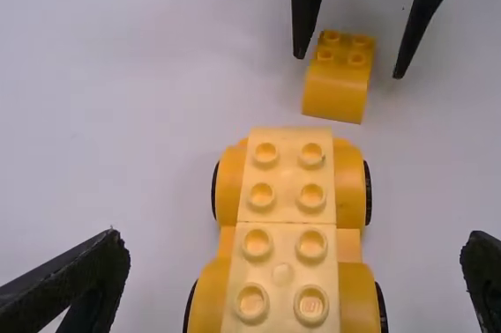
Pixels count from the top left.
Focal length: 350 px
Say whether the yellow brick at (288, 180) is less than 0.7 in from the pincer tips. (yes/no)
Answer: No
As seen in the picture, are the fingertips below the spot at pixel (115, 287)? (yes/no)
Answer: No
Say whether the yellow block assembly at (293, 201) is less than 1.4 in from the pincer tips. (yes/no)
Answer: Yes
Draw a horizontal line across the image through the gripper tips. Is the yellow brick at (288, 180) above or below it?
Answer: Above
